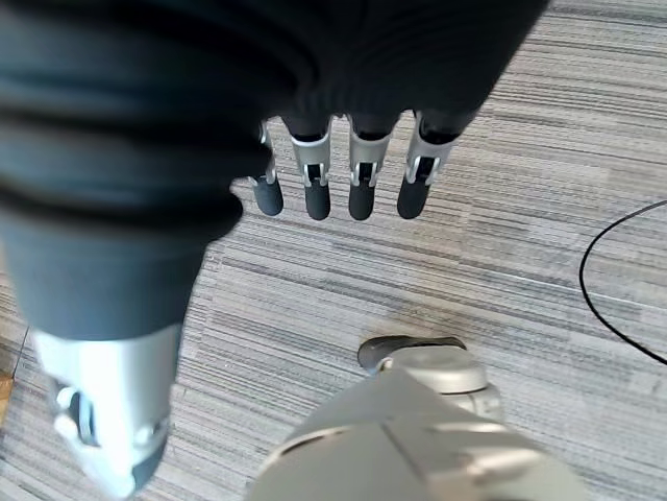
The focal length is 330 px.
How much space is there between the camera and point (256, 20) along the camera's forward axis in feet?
0.203

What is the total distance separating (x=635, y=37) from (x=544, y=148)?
0.229 metres

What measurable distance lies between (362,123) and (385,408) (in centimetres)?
16.5

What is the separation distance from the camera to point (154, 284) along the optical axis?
0.276ft

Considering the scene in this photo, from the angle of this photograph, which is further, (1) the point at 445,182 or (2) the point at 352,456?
(1) the point at 445,182

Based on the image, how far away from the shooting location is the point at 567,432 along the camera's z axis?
20.04 inches

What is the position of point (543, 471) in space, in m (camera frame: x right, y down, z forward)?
(0.113, 0.102, 0.164)

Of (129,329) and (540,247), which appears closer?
(129,329)

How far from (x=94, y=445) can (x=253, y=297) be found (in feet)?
1.678

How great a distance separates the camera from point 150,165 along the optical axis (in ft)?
0.212

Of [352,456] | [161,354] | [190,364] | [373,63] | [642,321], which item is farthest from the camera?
[190,364]

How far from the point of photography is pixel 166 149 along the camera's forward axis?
0.212ft

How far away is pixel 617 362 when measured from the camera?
498mm

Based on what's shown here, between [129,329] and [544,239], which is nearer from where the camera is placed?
[129,329]

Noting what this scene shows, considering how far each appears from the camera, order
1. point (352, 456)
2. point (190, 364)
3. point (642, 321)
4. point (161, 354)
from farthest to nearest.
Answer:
point (190, 364), point (642, 321), point (352, 456), point (161, 354)

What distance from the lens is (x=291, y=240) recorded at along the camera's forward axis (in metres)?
0.606

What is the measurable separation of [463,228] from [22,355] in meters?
0.948

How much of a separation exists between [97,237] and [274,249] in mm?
545

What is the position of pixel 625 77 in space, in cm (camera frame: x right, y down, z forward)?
(48.8, -29.9, 51.3)

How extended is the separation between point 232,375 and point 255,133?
608 mm

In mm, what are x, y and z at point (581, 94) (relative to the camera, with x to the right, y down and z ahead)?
(422, -276, 526)

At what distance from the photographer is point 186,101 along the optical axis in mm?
64

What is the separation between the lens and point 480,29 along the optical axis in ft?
0.218
